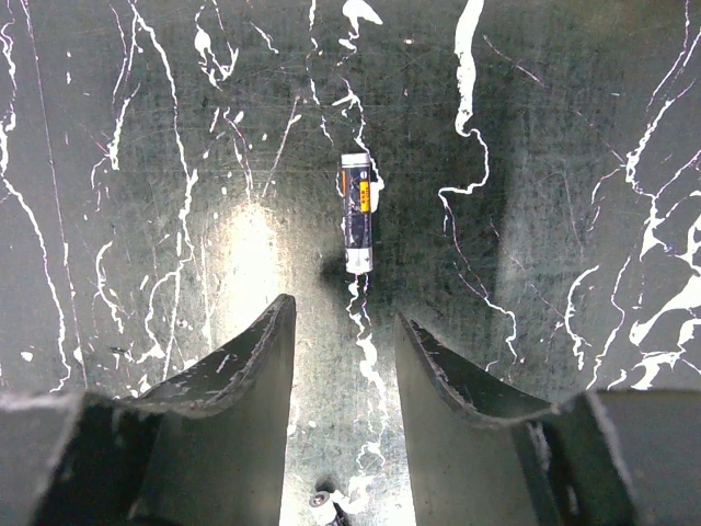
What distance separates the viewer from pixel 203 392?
7.5 cm

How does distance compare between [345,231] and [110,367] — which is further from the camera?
[110,367]

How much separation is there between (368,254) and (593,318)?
86 mm

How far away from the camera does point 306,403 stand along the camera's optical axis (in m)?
0.07

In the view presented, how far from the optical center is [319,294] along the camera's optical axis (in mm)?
170

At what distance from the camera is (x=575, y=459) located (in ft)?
0.10

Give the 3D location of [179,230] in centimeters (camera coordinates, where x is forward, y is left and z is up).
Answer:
(17.1, 7.0, 1.5)

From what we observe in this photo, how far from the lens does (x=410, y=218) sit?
0.517ft

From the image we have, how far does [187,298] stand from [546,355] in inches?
5.71

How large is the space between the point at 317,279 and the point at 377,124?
2.45 inches

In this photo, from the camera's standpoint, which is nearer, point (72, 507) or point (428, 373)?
point (72, 507)

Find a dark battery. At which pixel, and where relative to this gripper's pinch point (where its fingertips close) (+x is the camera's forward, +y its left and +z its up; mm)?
(358, 214), offset (5, -3, 39)

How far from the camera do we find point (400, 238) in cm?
16.0

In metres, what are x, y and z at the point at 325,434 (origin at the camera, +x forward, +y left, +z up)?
(0.044, 0.003, -0.017)

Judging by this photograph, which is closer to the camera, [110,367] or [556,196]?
[556,196]

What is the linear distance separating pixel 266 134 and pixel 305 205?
29 millimetres

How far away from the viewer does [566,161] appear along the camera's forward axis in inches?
5.73

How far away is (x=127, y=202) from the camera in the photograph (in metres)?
0.17
